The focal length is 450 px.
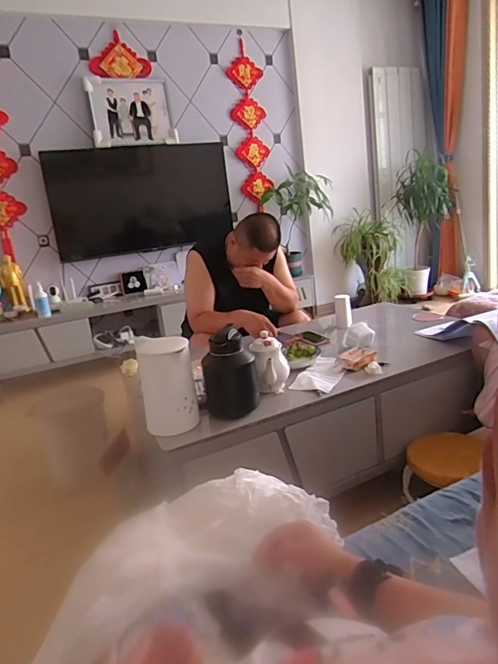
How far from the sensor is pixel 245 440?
1.24 metres

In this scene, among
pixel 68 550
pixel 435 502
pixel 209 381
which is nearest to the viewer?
pixel 435 502

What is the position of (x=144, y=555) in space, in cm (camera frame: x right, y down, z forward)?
(-15.1, 32.4, 69.2)

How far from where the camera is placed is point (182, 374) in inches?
46.52

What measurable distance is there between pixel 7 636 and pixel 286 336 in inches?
50.56

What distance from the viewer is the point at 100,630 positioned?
1.896ft

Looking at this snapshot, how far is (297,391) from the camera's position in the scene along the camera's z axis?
135.2 cm

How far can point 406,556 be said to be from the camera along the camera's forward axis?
76.4cm

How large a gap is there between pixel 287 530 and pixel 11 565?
51.47 inches

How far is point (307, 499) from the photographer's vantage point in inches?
32.31

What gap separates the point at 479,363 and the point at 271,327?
0.75 metres

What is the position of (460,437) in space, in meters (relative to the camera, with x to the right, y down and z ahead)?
(0.673, 0.330, 1.427)

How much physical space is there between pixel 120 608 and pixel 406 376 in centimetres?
108.3

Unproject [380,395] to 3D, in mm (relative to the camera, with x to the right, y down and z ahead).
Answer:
(411, 193, 1397)

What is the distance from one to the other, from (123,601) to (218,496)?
210mm

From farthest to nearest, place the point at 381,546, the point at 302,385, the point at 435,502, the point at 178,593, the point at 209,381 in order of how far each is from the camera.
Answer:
1. the point at 302,385
2. the point at 209,381
3. the point at 435,502
4. the point at 381,546
5. the point at 178,593

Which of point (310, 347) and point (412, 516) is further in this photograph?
point (310, 347)

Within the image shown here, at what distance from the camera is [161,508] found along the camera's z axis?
804 millimetres

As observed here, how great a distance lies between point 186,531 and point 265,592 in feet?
0.52

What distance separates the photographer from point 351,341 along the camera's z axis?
160.0 cm

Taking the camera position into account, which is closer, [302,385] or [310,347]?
[302,385]

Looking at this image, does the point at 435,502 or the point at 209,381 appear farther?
the point at 209,381

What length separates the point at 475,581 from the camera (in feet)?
2.33
